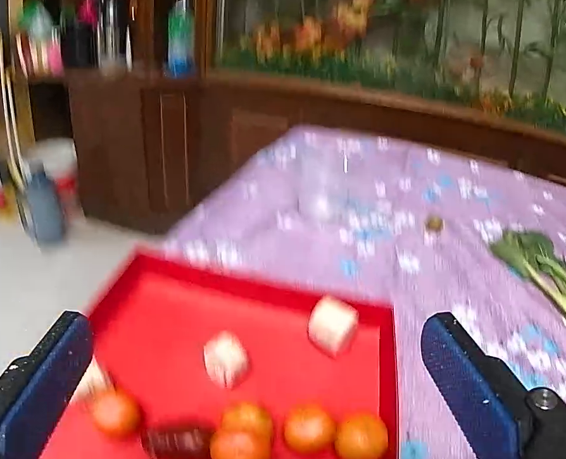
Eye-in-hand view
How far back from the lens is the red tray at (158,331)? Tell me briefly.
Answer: Around 30 cm.
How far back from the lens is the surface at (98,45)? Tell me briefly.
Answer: Around 144 cm.
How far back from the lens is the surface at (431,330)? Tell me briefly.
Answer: Around 11 cm.
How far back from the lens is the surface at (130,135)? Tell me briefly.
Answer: Around 145 cm.
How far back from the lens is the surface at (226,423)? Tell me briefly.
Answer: Around 22 cm.
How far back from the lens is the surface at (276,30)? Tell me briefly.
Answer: Around 132 cm.
